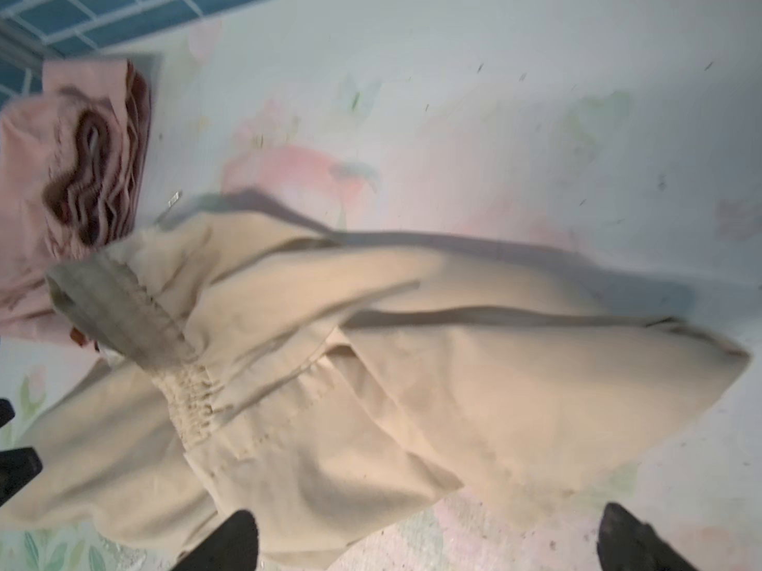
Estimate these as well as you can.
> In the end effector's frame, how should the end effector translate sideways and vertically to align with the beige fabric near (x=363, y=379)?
left by 3.5cm, down by 4.4cm
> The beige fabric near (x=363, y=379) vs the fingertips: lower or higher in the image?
higher
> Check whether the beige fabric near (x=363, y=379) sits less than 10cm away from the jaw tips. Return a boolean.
false
